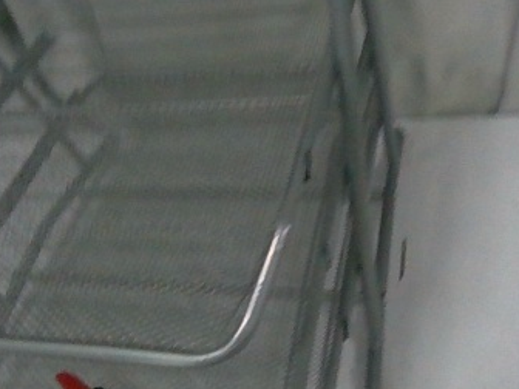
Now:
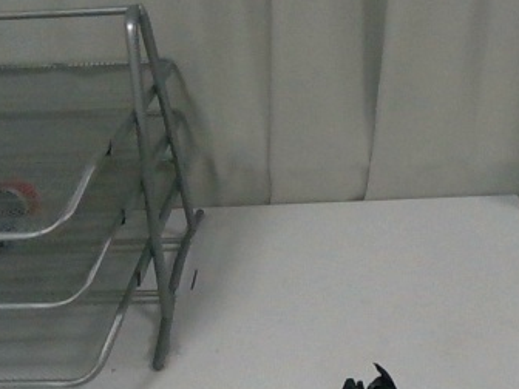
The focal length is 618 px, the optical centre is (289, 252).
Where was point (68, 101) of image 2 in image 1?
out of view
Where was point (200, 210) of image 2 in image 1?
[399, 129]
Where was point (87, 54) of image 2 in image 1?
out of view
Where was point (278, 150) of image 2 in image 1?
out of view
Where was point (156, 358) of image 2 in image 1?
out of view
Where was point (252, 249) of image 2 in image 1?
[482, 203]
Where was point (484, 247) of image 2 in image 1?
out of view
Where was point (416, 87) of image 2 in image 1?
out of view
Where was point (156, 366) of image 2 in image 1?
out of view
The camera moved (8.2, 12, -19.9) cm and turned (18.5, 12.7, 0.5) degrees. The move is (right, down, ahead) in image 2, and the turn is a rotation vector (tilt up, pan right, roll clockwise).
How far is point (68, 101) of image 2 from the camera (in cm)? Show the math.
Same point in image 1: out of view, so can't triangulate
Estimated depth: about 66.2 cm
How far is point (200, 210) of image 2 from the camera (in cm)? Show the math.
Same point in image 1: (399, 129)
Lens distortion: small
Without the rotation = (399, 129) rotated by (-18.5, -12.7, -0.5) degrees = (259, 331)
Shift in y = 331 - 210 = 121 px
Pixels from centre = 331 - 252 = 79 px
Depth = (focal length * move down - pixels from centre * move ahead) / shift = (618 * 12 - 79 * (-19.9)) / 121 = (7416 - (-1572.1)) / 121 = 8988.1 / 121 = 74.3 cm
